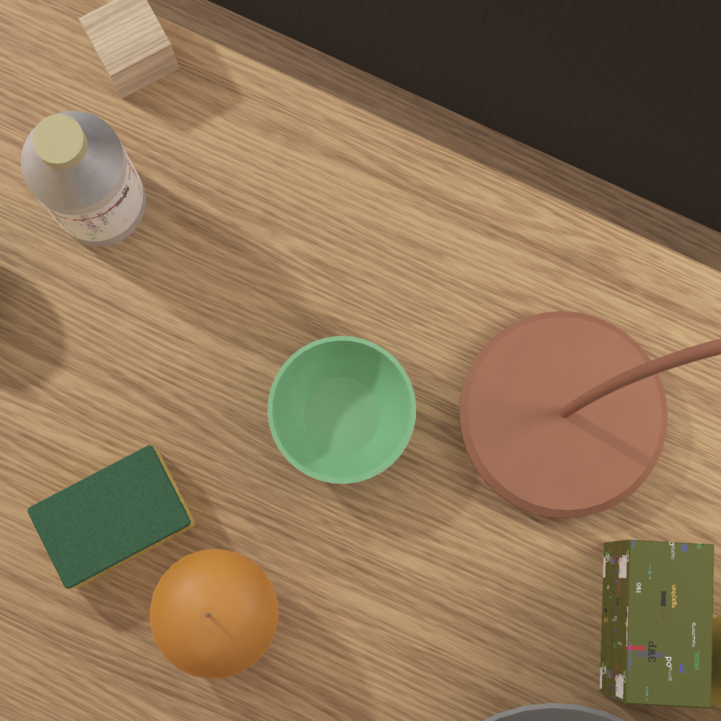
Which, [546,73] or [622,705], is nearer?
[622,705]

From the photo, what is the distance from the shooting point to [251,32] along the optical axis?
1896 mm

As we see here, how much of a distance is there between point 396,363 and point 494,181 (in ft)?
0.505

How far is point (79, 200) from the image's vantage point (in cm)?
85.8

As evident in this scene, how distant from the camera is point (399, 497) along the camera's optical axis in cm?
93.6

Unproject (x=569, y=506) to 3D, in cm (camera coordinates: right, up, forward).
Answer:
(13.6, -9.5, 91.8)

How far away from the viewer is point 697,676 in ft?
2.741

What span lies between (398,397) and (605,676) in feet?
0.732

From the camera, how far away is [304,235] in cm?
96.2

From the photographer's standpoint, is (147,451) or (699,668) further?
(147,451)

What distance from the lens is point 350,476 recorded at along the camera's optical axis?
0.912 m

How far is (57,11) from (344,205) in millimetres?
244

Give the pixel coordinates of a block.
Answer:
(130, 44)

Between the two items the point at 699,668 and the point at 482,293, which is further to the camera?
the point at 482,293

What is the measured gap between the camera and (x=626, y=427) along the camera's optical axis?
36.47 inches

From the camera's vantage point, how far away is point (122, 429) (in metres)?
0.942

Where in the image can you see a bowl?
[342, 409]

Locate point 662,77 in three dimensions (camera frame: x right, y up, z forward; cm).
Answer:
(32.0, 29.9, 148.9)

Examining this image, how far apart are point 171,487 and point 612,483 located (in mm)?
287
